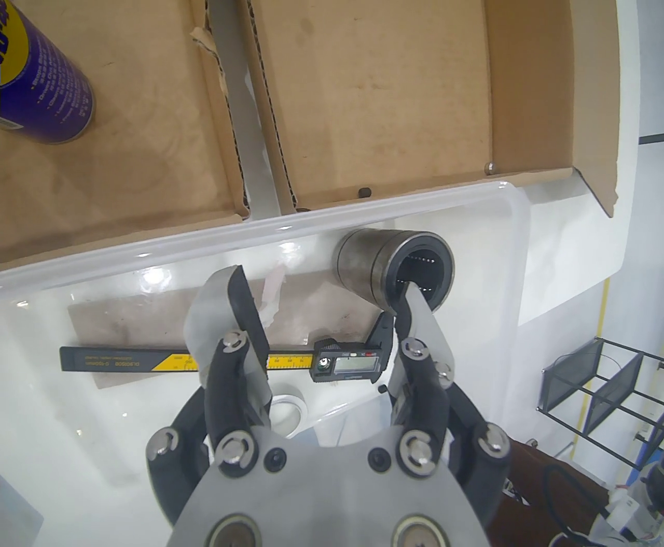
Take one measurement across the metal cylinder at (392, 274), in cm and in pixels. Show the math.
Real size ≈ 4.7 cm
Endpoints: (391, 313), (395, 229)
Size in pixels = √((395 − 391)² + (313 − 229)²) = 84 px
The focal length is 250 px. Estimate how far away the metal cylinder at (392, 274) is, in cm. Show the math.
Depth = focal length × real size / size in pixels = 250 × 4.7 / 84 = 14.0 cm
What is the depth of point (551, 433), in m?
2.02
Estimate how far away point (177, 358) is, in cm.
16.4
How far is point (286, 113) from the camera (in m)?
0.16
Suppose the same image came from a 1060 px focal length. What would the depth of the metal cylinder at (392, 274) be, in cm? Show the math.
Depth = focal length × real size / size in pixels = 1060 × 4.7 / 84 = 59.3 cm
